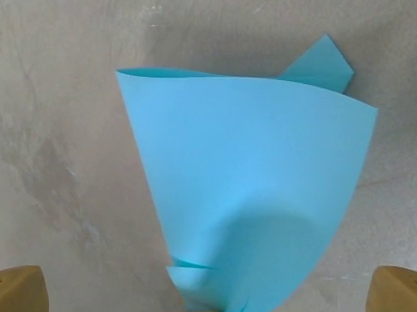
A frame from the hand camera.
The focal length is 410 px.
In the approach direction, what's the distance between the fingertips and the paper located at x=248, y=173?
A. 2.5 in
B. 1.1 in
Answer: A.
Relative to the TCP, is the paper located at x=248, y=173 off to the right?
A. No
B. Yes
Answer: B.
